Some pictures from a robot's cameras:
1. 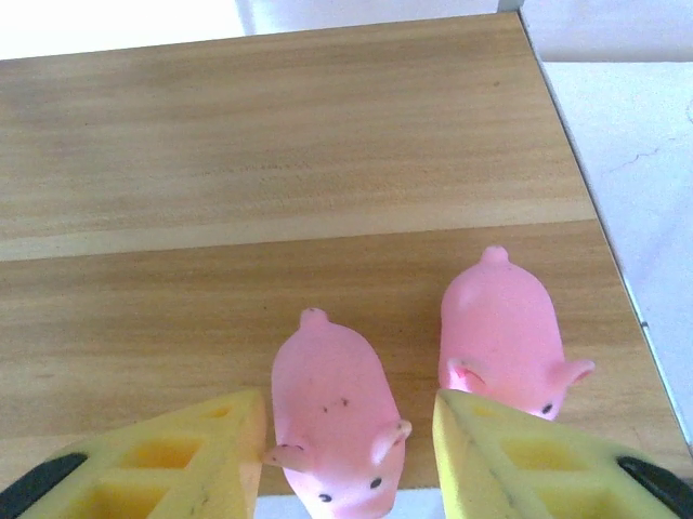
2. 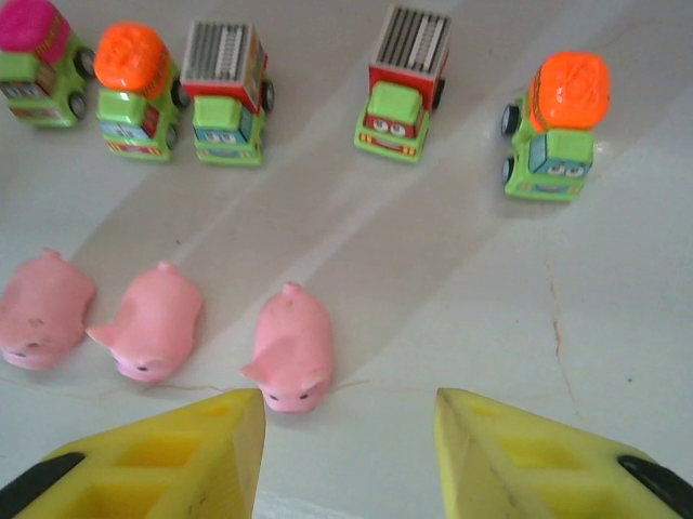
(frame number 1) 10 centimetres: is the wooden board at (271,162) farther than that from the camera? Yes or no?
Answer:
yes
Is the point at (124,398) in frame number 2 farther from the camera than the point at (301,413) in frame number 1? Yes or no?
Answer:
yes
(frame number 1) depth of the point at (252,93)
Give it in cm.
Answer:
18.6 centimetres
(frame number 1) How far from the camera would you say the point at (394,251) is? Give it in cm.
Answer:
14.3 centimetres
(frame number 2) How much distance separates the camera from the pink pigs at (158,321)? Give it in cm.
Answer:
16.1 centimetres
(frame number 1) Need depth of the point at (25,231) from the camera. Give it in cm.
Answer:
15.9 centimetres
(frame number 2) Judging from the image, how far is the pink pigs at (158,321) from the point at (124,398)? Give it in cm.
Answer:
4.7 centimetres
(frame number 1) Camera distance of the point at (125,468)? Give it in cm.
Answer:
6.1 centimetres
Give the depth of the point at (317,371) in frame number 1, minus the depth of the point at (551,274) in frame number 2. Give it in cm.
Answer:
-7.4 centimetres
